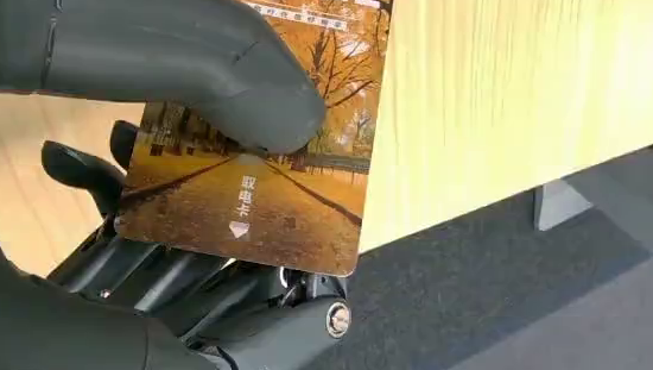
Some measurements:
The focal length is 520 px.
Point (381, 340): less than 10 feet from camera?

yes

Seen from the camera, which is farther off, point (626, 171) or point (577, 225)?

point (577, 225)

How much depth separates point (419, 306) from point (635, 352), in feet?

2.5 feet

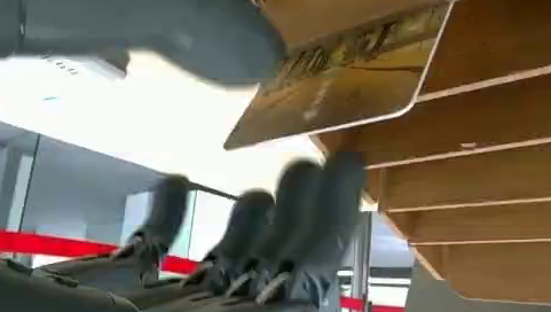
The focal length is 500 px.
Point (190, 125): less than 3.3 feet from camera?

yes

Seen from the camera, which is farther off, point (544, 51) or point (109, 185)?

point (109, 185)

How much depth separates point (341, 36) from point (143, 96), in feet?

0.9 feet

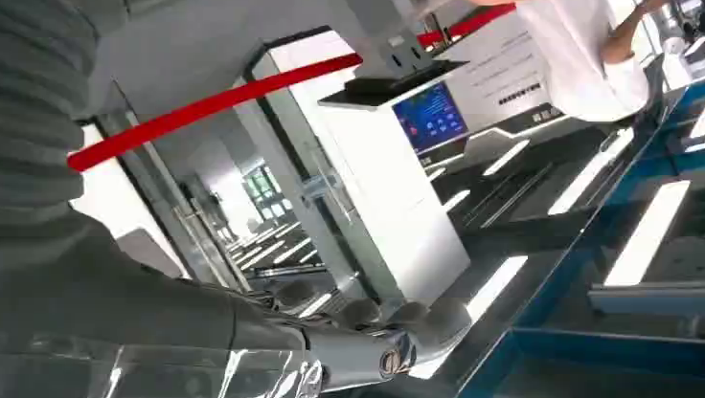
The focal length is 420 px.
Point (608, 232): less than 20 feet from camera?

yes

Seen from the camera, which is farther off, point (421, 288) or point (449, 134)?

point (449, 134)

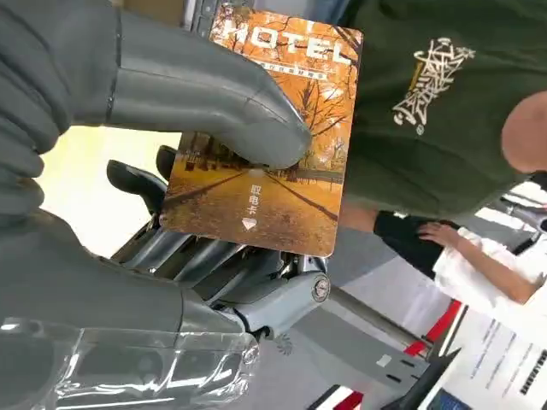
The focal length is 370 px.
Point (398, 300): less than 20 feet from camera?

yes

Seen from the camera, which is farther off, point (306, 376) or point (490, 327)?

point (490, 327)

